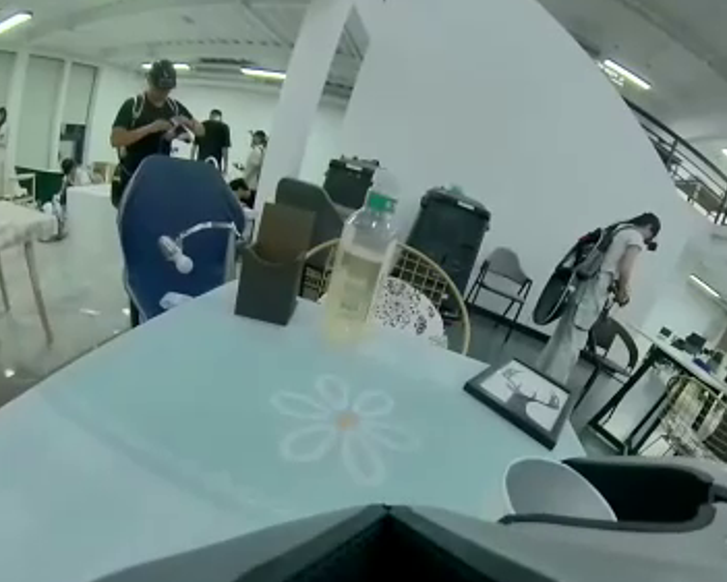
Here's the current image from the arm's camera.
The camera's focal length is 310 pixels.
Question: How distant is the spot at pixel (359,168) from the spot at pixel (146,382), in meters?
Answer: It comes to 2.365 m.

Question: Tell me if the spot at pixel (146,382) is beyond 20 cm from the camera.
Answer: Yep

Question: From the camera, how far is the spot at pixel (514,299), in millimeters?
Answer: It's 2779 mm away.

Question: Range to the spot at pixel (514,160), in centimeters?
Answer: 273.6 cm, roughly.

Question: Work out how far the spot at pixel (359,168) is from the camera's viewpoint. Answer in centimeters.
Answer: I'd say 239.3 cm.

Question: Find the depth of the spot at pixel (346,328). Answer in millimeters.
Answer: The depth is 459 mm.

